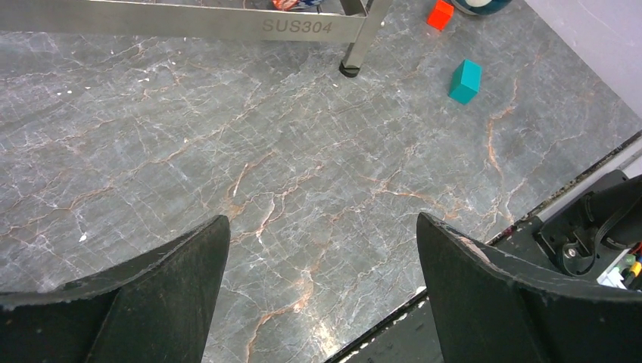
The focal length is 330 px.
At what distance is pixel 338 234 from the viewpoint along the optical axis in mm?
285

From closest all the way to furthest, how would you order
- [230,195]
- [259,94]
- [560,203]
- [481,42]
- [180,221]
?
[180,221] < [230,195] < [259,94] < [560,203] < [481,42]

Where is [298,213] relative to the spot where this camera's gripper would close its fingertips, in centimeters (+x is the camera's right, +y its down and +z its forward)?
(-2.2, 0.8, 13.4)

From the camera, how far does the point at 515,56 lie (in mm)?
494

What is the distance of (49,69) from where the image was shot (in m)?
0.28

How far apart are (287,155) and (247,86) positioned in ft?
0.28

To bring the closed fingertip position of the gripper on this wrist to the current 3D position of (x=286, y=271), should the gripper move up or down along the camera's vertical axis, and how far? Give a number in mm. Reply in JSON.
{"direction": "down", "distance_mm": 52}

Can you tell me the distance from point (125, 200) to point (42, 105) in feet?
0.36

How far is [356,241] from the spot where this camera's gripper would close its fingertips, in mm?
144

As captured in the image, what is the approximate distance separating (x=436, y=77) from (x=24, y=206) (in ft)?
1.41

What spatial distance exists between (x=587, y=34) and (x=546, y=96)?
203mm

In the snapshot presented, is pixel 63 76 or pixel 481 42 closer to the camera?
pixel 63 76

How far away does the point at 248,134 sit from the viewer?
0.30 metres

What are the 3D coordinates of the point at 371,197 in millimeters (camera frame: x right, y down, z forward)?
(43, 14, 311)

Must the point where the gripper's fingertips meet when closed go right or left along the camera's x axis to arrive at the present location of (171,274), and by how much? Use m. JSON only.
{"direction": "left", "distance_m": 0.042}

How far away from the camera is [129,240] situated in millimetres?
237

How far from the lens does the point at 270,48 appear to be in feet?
1.18

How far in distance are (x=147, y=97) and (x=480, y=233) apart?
342mm

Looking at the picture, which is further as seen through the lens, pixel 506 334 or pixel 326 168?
pixel 326 168

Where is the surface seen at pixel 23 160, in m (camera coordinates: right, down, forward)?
(-0.225, -0.016, 0.242)

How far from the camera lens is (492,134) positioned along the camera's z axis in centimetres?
39.9

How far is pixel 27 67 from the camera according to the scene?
274 millimetres

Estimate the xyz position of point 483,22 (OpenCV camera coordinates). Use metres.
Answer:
(0.248, -0.253, 0.512)

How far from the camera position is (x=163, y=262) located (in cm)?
9.1

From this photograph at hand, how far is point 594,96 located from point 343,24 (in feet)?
1.48

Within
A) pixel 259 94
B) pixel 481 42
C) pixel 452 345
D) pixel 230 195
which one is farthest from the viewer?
pixel 481 42
